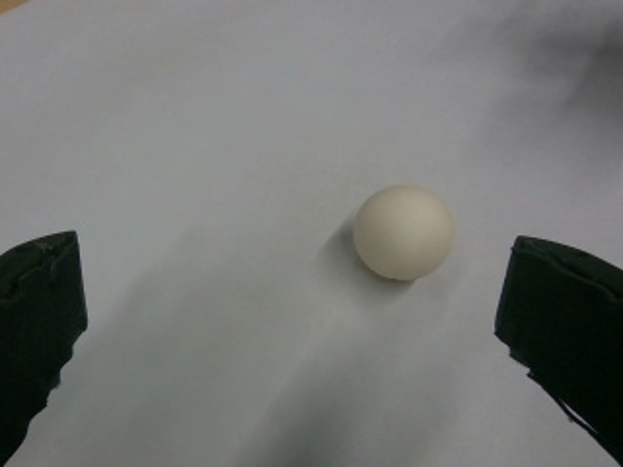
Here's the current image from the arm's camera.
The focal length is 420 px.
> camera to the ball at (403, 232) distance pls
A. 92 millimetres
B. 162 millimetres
B.
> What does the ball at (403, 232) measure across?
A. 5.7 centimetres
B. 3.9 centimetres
B.
